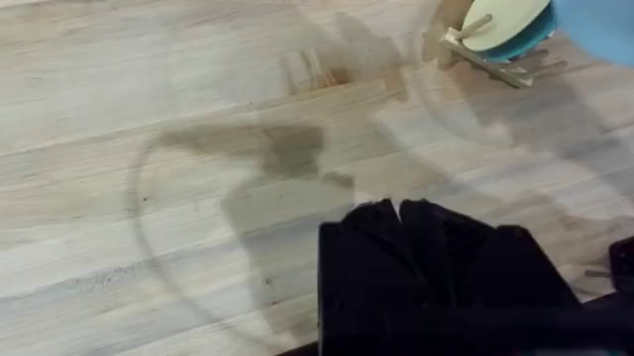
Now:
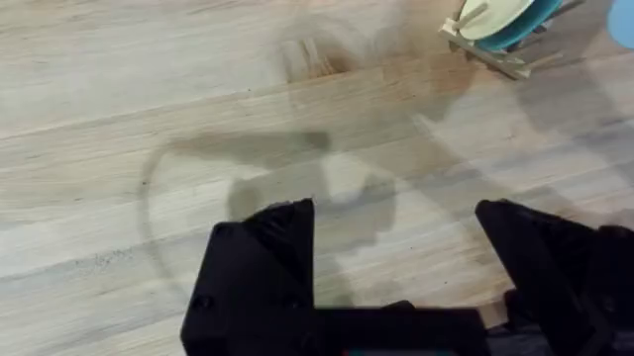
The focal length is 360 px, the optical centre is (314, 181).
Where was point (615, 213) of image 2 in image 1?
[613, 219]
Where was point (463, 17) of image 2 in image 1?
[466, 27]
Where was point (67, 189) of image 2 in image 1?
[67, 207]
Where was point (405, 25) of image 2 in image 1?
[407, 35]
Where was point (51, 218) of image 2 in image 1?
[50, 236]
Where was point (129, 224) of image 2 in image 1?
[130, 242]
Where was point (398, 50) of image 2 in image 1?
[400, 61]
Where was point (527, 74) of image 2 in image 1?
[529, 83]
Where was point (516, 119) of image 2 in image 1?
[517, 127]
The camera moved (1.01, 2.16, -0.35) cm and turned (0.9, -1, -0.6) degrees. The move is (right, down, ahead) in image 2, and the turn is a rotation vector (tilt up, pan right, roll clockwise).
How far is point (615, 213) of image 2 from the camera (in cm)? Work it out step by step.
Same point in image 1: (613, 219)
Lens distortion: small
Corrected for the turn = (613, 219) rotated by (-0.9, 1, 0.6) degrees = (624, 229)
Shift in y = 229 − 213 = 16 px
Pixels from centre = 229 − 181 = 48 px
Depth = (focal length × move down − pixels from centre × move ahead) / shift = (360 × 2.16 − 48 × (-0.35)) / 16 = (777.6 − (-16.8)) / 16 = 794.4 / 16 = 49.6 cm
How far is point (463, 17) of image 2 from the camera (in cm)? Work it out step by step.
Same point in image 1: (466, 27)
Lens distortion: small
Corrected for the turn = (466, 27) rotated by (-0.9, 1, 0.6) degrees = (474, 34)
Shift in y = 34 − 17 = 17 px
Pixels from centre = 34 − 181 = -147 px
Depth = (focal length × move down − pixels from centre × move ahead) / shift = (360 × 2.16 − (-147) × (-0.35)) / 17 = (777.6 − 51.45) / 17 = 726.15 / 17 = 42.7 cm
